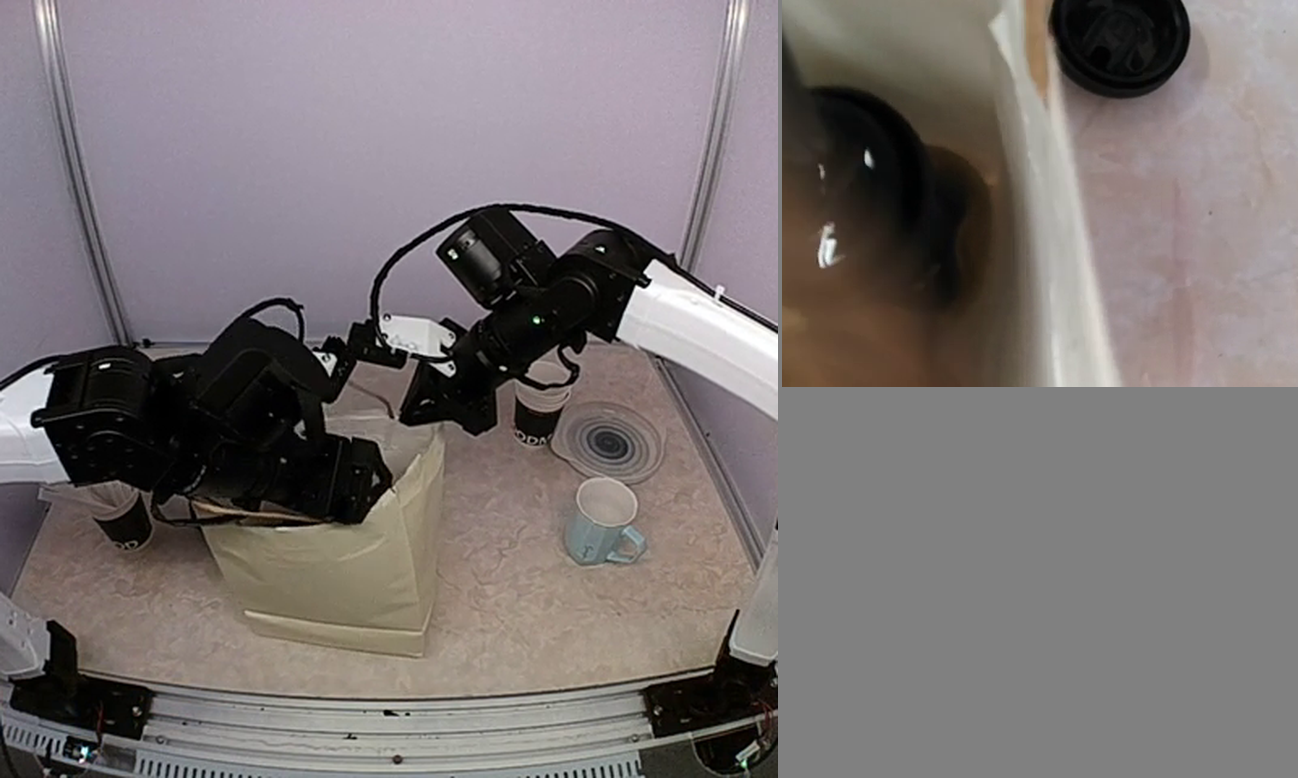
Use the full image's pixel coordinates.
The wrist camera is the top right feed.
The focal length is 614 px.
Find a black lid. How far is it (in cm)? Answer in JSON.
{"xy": [1119, 38], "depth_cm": 38.3}
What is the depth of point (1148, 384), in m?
0.356
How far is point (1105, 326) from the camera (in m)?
0.359
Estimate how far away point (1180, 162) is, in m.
0.389
